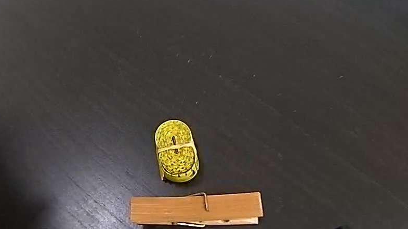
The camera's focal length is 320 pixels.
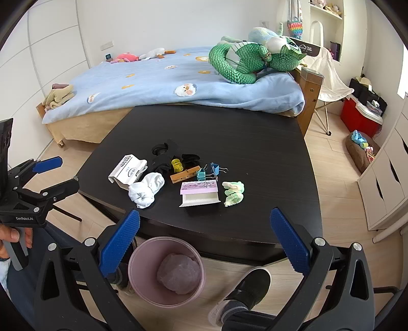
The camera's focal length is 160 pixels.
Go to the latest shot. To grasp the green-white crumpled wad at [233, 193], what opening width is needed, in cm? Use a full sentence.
The green-white crumpled wad at [233, 193] is approximately 3 centimeters in width.

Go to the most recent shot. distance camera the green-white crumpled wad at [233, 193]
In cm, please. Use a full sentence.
Seen from the camera, the green-white crumpled wad at [233, 193] lies at a depth of 25 centimeters.

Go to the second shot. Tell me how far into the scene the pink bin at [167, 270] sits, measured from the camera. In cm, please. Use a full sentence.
The pink bin at [167, 270] has a depth from the camera of 46 centimeters.

